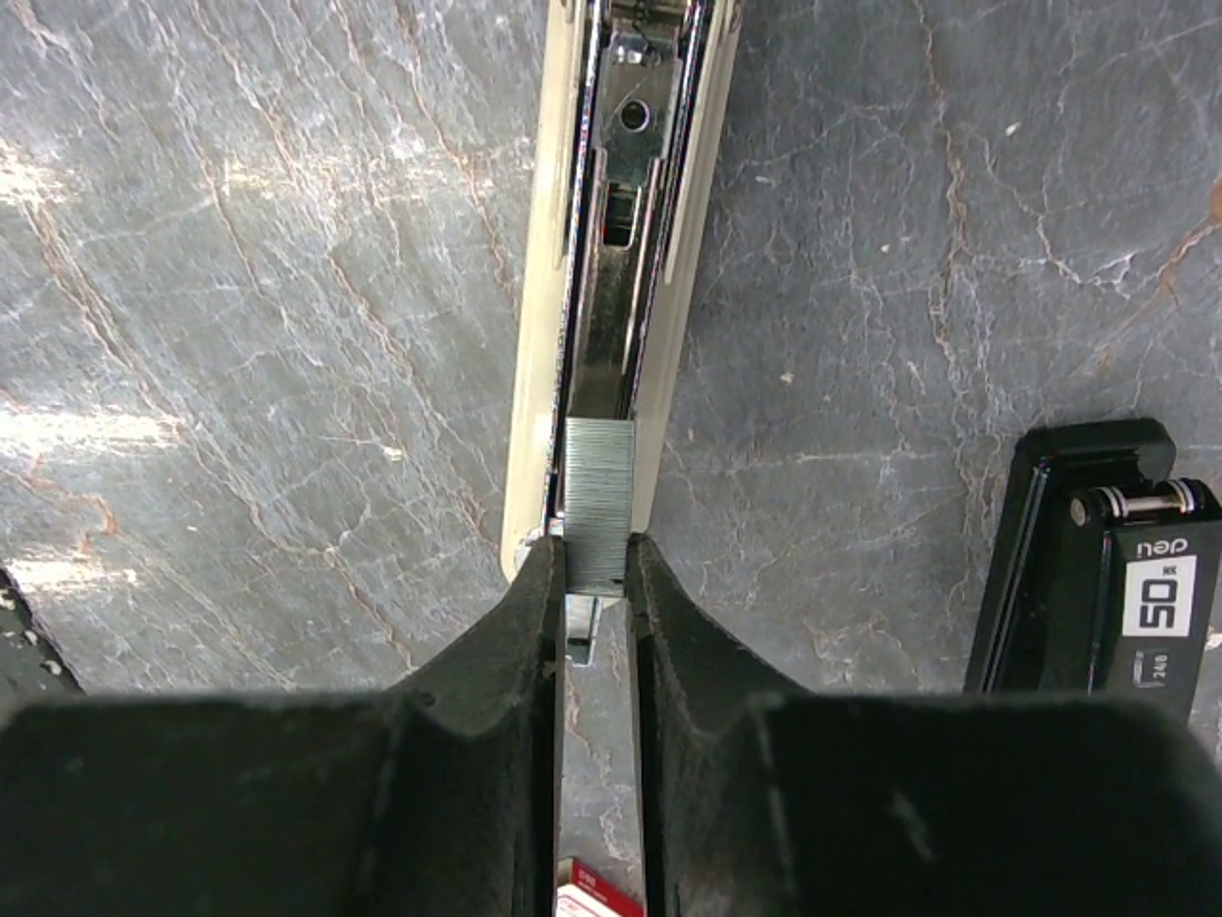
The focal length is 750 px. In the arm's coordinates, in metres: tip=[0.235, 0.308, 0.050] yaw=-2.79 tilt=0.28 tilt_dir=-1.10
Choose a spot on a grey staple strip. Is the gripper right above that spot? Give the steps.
Grey staple strip: at (600, 447)
Where the gripper would land: (596, 551)
Gap right in the image ≈ 0.001 m
Gap up in the image ≈ 0.026 m
Image right, in the arm's axes = (cos(yaw), sin(yaw)) = (cos(-2.79), sin(-2.79)) = (-0.939, -0.344)
Image up, in the arm's axes = (-sin(yaw), cos(yaw)) = (0.344, -0.939)
Move = gap right · image right + gap up · image up = 0.001 · (-0.939, -0.344) + 0.026 · (0.344, -0.939) = (0.008, -0.025) m
Target = tip + move = (0.235, 0.308) + (0.008, -0.025) = (0.243, 0.283) m
Length of the move = √(0.008² + (-0.025)²) = 0.026 m
Lined up (within 0.02 m)? 0.026 ≥ 0.02, so no
